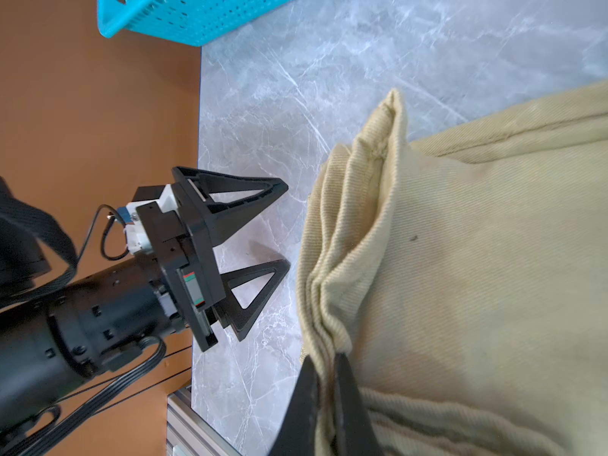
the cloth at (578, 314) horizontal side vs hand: Right
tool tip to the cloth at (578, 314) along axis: 0.03 metres
